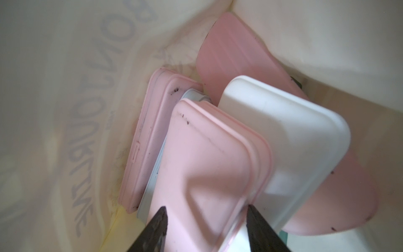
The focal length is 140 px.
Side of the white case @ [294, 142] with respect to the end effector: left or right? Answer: right
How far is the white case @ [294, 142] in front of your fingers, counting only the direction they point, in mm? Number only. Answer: 16
